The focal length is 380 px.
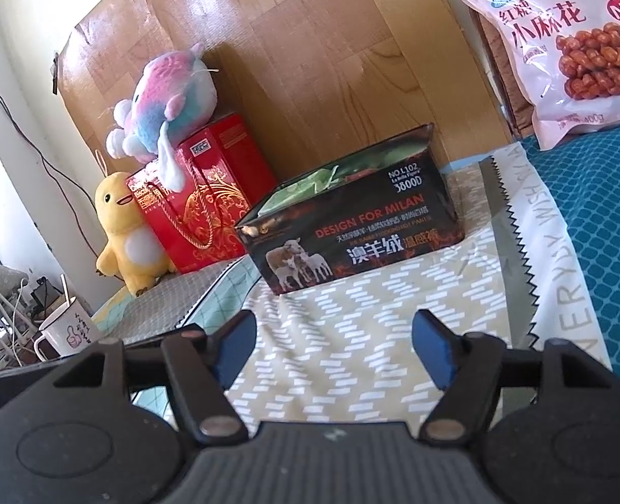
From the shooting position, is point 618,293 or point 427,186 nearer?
point 618,293

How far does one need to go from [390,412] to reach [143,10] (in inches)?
27.09

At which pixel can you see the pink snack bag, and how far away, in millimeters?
(572, 42), 286 millimeters

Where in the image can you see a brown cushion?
(494, 32)

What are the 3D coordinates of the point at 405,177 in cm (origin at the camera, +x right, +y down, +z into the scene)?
(7.5, -5.8, 28.9)

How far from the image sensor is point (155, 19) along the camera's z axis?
52.6cm

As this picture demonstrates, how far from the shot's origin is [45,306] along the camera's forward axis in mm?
740

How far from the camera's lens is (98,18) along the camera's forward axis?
0.545 metres

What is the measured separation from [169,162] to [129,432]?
474mm

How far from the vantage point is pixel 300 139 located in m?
0.571

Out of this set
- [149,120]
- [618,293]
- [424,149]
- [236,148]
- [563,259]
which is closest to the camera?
[618,293]

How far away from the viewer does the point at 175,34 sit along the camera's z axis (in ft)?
1.753

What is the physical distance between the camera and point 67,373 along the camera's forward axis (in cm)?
7.0

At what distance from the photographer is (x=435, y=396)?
7.39 inches

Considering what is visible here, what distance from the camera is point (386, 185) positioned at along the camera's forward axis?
0.975 ft

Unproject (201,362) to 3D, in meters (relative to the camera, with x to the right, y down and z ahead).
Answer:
(-0.025, 0.025, 0.082)

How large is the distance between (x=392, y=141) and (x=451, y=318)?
22.9 centimetres

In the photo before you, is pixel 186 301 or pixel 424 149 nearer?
pixel 424 149

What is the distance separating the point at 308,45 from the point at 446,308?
1.365 feet
